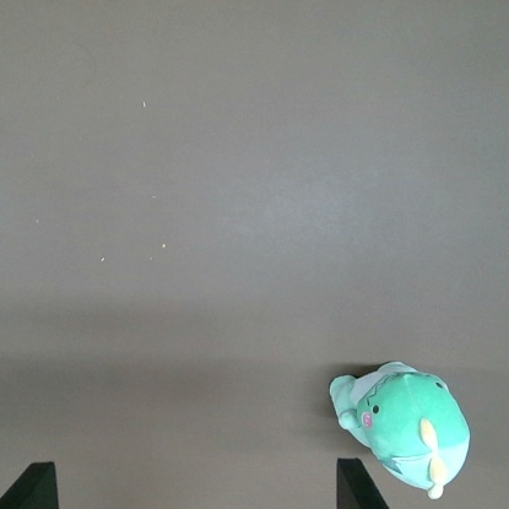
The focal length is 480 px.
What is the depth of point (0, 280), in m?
0.622
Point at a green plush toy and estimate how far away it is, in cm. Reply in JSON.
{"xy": [399, 410], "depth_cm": 45.2}
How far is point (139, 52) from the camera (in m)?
0.587
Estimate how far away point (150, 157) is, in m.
0.601
